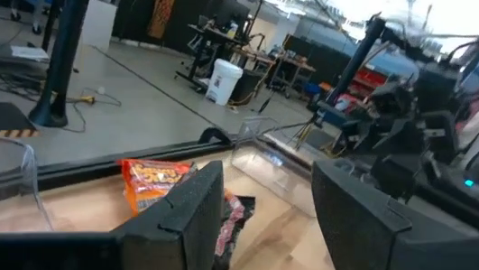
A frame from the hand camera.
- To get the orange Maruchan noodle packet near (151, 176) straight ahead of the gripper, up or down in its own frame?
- down
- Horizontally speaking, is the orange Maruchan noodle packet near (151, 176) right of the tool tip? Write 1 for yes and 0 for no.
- 0
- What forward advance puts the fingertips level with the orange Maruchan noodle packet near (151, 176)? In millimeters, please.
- 293mm
